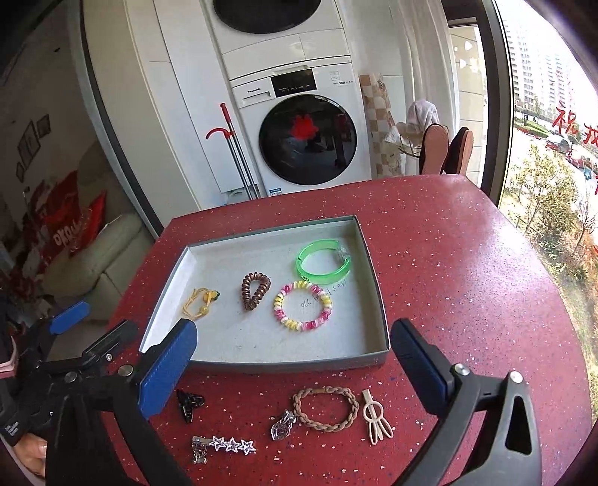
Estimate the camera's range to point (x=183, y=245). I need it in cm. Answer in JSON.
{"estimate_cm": 46.0}
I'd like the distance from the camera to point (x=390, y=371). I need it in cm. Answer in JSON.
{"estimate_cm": 19.1}
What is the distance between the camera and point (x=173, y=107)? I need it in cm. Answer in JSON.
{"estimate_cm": 81.7}
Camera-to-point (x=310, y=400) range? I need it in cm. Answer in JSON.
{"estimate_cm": 19.1}
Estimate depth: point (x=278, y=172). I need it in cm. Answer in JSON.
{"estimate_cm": 119.3}
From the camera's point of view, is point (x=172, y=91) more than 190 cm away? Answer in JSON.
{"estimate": false}
